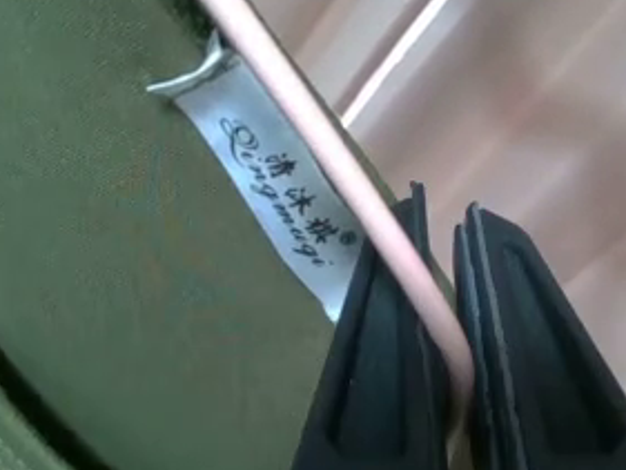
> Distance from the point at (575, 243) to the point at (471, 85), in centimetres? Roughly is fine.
15 cm
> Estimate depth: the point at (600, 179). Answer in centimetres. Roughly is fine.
53 cm
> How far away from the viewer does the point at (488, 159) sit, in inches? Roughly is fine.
23 in
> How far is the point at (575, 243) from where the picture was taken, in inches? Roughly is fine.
22 in
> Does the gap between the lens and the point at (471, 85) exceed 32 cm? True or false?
true
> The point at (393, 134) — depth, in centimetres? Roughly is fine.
63 cm
